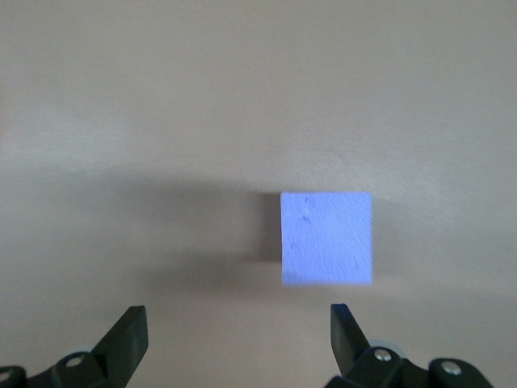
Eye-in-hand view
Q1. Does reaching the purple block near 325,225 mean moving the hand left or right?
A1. The purple block near 325,225? right.

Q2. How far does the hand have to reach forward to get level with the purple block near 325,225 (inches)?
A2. I'd say 1.7 inches.

